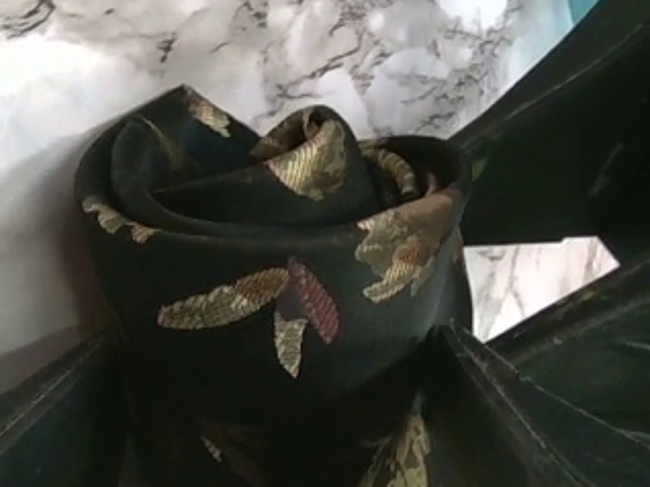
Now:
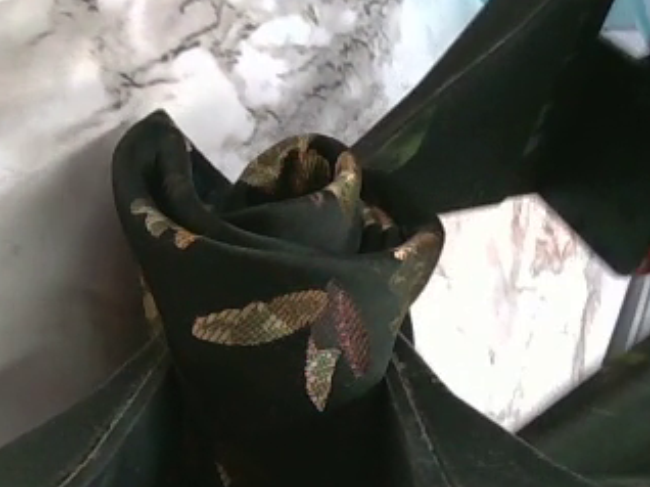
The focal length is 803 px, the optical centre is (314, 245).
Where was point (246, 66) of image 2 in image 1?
[376, 90]
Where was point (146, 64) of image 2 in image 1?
[297, 79]
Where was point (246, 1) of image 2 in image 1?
[383, 30]
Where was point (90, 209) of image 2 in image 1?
hidden
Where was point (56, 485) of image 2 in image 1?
on the gripper
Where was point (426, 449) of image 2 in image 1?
on the gripper
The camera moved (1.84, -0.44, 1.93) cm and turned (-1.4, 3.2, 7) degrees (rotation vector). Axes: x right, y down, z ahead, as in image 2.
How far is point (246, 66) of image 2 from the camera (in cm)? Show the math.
In image 1: (376, 90)
Lens distortion: small
With the camera's turn undone = (376, 90) rotated by (1.4, -3.2, -7) degrees = (311, 66)
Parallax in x = 311 - 246 = 65 px
Pixels from centre = 311 - 314 = -3 px
Depth = (focal length · move right - pixels from centre · move ahead) / parallax = (803 · 1.84 - (-3) · 1.93) / 65 = (1477.52 - (-5.79)) / 65 = 1483.31 / 65 = 22.8 cm
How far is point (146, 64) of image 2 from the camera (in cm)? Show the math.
In image 1: (297, 79)
Lens distortion: small
With the camera's turn undone = (297, 79) rotated by (1.4, -3.2, -7) degrees = (230, 64)
Parallax in x = 230 - 146 = 84 px
Pixels from centre = 230 - 314 = -84 px
Depth = (focal length · move right - pixels from centre · move ahead) / parallax = (803 · 1.84 - (-84) · 1.93) / 84 = (1477.52 - (-162.12)) / 84 = 1639.64 / 84 = 19.5 cm
